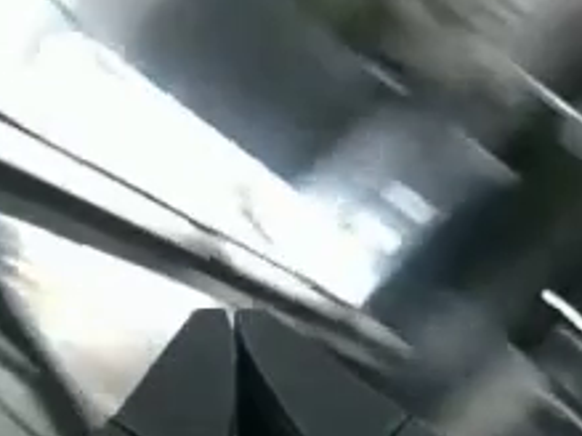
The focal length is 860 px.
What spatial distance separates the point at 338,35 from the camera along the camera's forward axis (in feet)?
8.800

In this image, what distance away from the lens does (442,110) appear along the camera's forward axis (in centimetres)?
302.2

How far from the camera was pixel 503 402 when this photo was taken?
137.28 inches

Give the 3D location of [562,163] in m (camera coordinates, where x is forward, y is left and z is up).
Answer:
(3.427, -0.998, 0.206)

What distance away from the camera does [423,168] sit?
3.116 m

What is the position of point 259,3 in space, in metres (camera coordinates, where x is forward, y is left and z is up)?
(2.505, 0.100, 0.618)

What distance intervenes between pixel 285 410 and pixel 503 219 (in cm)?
344.2

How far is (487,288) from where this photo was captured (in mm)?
3450

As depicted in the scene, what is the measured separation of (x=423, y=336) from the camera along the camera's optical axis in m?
3.427

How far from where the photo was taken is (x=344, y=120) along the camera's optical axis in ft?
9.388

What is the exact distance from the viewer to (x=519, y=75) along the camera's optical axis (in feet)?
10.098

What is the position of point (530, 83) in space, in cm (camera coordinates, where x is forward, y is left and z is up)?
(310.9, -80.3, 46.1)

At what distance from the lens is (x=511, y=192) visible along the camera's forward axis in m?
3.421
